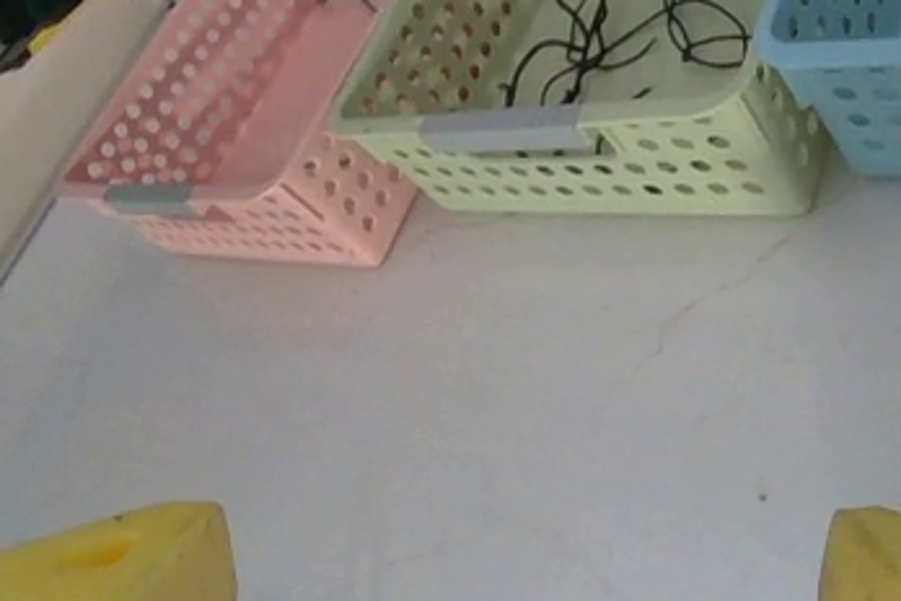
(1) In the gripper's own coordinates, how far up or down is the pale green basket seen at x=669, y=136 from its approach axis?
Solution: 0.075 meters down.
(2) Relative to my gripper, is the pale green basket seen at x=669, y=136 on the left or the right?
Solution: Right.
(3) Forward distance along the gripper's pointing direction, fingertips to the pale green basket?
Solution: About 0.267 meters.
